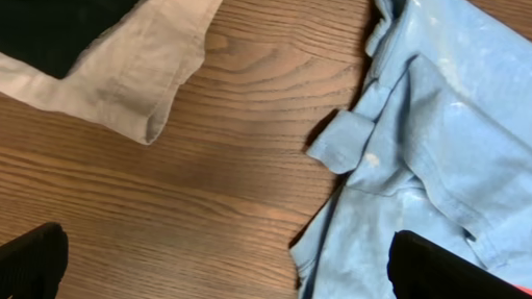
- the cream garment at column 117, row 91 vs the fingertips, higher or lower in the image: Higher
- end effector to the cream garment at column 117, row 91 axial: 5 inches
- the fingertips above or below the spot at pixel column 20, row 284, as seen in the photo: Above
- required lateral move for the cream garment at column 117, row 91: Left
